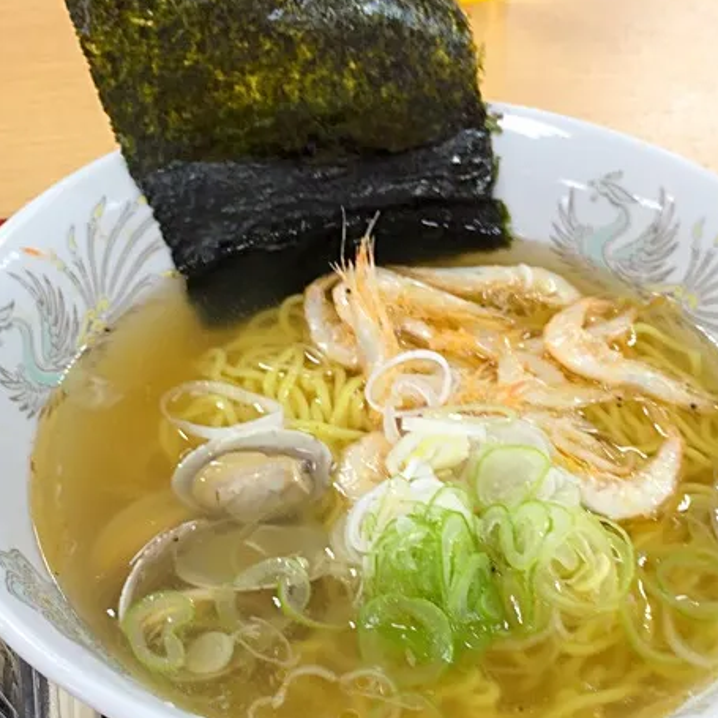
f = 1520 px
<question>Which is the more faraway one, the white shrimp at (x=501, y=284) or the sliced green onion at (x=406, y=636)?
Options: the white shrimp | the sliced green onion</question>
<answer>the white shrimp</answer>
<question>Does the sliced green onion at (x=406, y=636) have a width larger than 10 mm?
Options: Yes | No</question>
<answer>Yes</answer>
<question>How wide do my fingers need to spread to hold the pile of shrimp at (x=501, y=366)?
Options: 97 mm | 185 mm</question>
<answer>97 mm</answer>
